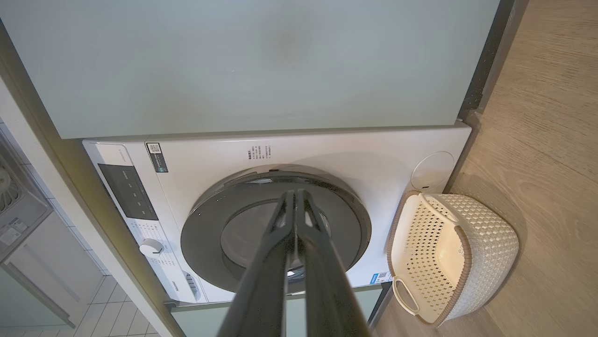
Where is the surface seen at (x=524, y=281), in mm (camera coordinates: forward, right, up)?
(427, 451, -224)

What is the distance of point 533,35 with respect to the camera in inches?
15.72

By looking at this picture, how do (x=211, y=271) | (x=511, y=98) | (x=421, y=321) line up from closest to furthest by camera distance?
1. (x=511, y=98)
2. (x=421, y=321)
3. (x=211, y=271)

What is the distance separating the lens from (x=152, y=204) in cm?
48.4

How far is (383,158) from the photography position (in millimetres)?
516

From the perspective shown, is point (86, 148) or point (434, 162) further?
point (434, 162)

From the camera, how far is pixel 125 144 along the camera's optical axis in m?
0.404

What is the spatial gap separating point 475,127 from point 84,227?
0.893 meters

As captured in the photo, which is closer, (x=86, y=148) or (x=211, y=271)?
(x=86, y=148)

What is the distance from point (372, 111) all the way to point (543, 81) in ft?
1.006

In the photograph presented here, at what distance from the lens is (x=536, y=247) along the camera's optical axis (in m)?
0.406

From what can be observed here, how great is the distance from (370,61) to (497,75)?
311 mm

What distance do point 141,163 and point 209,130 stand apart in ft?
0.484

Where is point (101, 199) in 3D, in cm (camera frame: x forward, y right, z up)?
(47.1, -41.3, -6.7)

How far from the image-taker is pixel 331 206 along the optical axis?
51.6cm

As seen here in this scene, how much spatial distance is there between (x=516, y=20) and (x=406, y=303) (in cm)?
67.8

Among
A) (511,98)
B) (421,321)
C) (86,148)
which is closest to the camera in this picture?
(86,148)

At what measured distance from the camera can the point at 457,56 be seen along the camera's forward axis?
416mm

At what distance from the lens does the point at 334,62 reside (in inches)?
15.40

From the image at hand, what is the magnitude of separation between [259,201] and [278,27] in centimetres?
33.2

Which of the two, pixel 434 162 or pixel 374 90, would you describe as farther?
pixel 434 162

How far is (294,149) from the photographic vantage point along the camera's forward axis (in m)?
0.470

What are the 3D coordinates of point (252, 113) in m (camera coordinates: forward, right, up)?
(0.417, -0.082, 0.098)
